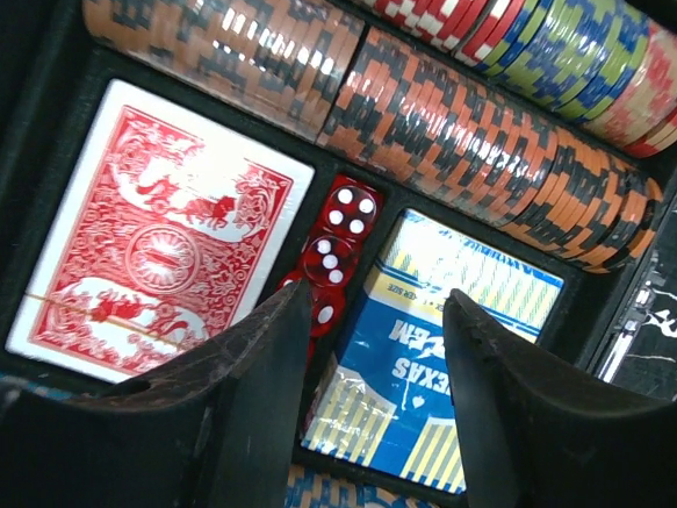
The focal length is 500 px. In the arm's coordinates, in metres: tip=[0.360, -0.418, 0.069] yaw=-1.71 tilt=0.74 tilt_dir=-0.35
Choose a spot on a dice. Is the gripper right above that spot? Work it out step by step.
Dice: at (351, 210)
Going straight down, the gripper lands at: (362, 277)
Offset right in the picture ≈ -0.003 m
Offset up in the picture ≈ 0.022 m
Picture right, in the arm's axes = (cos(yaw), sin(yaw)) = (cos(-1.71), sin(-1.71)) = (-0.139, -0.990)
Picture up, in the arm's axes = (-sin(yaw), cos(yaw)) = (0.990, -0.139)
Move = offset right × picture right + offset up × picture up = -0.003 × (-0.139, -0.990) + 0.022 × (0.990, -0.139) = (0.022, 0.000) m
Target = tip + move = (0.360, -0.418) + (0.022, 0.000) = (0.382, -0.418) m
Distance to move = √(0.022² + 0.000²) = 0.022 m
Lined up (within 0.02 m)? 0.022 ≥ 0.02, so no
